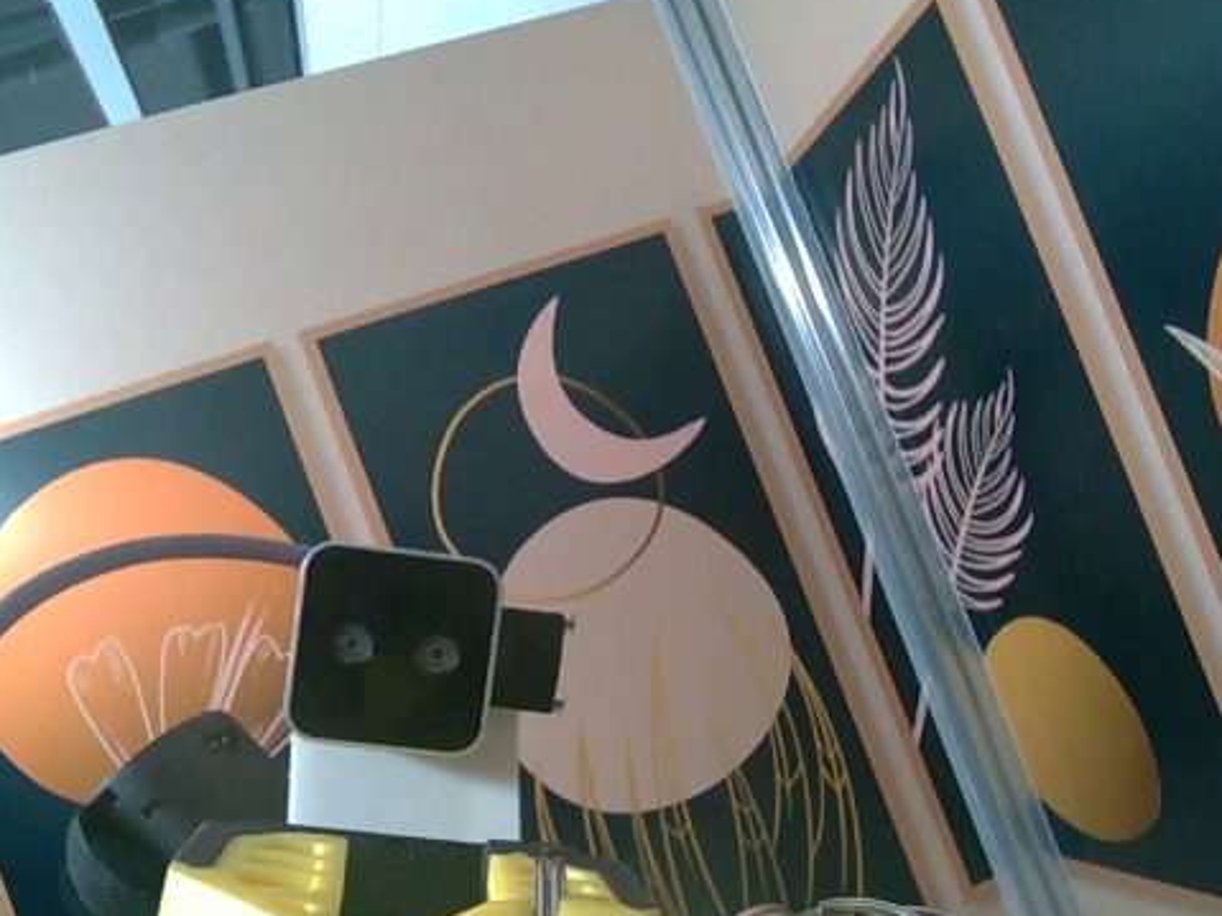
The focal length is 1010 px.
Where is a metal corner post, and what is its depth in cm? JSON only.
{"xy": [779, 230], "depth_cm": 83.8}
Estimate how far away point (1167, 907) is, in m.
0.716
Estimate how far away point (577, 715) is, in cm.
80.7
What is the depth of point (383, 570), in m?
0.214
